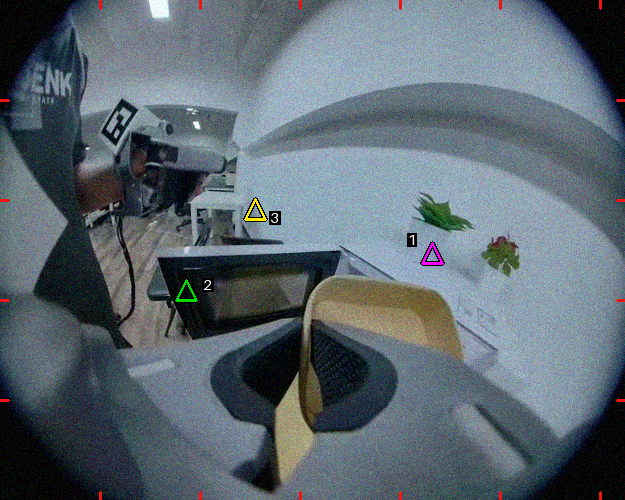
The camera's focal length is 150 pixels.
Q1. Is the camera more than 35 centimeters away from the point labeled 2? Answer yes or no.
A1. No

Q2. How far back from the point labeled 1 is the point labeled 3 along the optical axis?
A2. 176.6 centimeters

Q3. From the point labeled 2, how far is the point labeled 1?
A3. 51.9 centimeters

